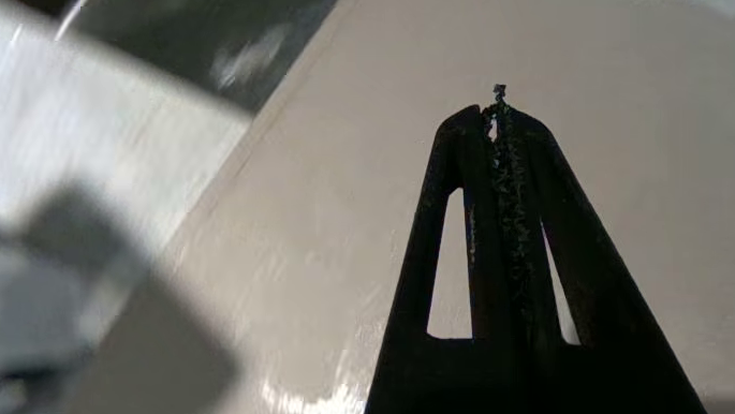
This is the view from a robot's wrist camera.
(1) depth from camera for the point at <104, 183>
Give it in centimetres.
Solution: The camera's distance to the point at <104, 183> comes out to 32.9 cm.
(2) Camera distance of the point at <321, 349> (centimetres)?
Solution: The distance between the lens and the point at <321, 349> is 29.5 cm.
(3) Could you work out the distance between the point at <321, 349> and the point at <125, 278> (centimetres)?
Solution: The segment joining the point at <321, 349> and the point at <125, 278> has a length of 9.5 cm.
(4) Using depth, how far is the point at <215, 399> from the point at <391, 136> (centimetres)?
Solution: Between the point at <215, 399> and the point at <391, 136>, the distance is 13.6 cm.
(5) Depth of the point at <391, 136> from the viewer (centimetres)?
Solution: The z-distance from the camera to the point at <391, 136> is 31.6 cm.
